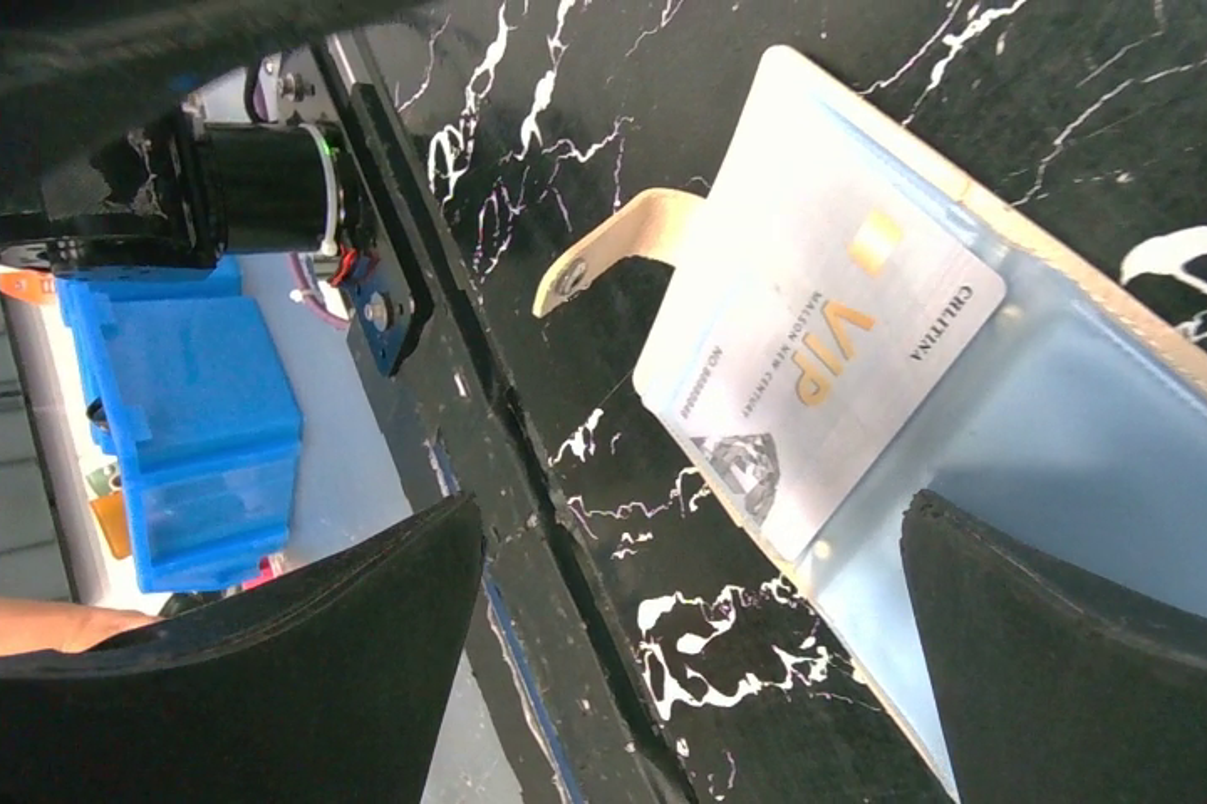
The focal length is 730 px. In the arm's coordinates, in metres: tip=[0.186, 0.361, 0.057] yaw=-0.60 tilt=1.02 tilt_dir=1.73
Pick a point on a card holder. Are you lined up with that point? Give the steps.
Card holder: at (894, 352)
Going straight down, the gripper lands at: (802, 468)
Gap right in the image ≈ 0.024 m
Gap up in the image ≈ 0.030 m
Image right, in the arm's axes = (cos(yaw), sin(yaw)) = (cos(-0.60), sin(-0.60)) = (0.825, -0.565)
Image up, in the arm's axes = (-sin(yaw), cos(yaw)) = (0.565, 0.825)
Move = gap right × image right + gap up × image up = 0.024 × (0.825, -0.565) + 0.030 × (0.565, 0.825) = (0.037, 0.011) m
Goal = tip + move = (0.186, 0.361) + (0.037, 0.011) = (0.223, 0.372) m
Length of the move = √(0.037² + 0.011²) = 0.039 m
Lined up (within 0.02 m)? 0.039 ≥ 0.02, so no
